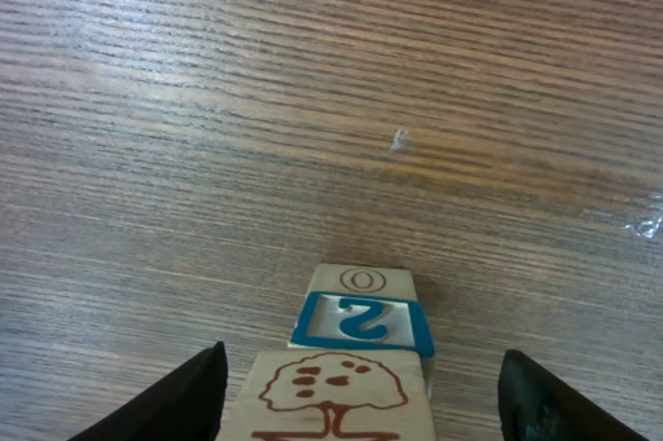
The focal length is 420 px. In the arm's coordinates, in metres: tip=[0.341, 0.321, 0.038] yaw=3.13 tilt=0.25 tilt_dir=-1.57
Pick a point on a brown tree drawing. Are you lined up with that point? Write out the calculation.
Brown tree drawing: at (336, 383)
Going straight down, the gripper lands at: (363, 292)
Gap right in the image ≈ -0.004 m
Gap up in the image ≈ 0.011 m (measured parallel to the ground, though from here the point appears below the landing spot)
Image right, in the arm's axes = (cos(yaw), sin(yaw)) = (cos(3.13), sin(3.13)) = (-1.000, 0.012)
Image up, in the arm's axes = (-sin(yaw), cos(yaw)) = (-0.012, -1.000)
Move = gap right * image right + gap up * image up = -0.004 * (-1.000, 0.012) + 0.011 * (-0.012, -1.000) = (0.004, -0.011) m
New position = tip + move = (0.341, 0.321) + (0.004, -0.011) = (0.345, 0.310) m
Distance to move = sqrt(0.004^2 + (-0.011)^2) = 0.012 m
Lined up (within 0.02 m)? 0.012 < 0.02, so yes
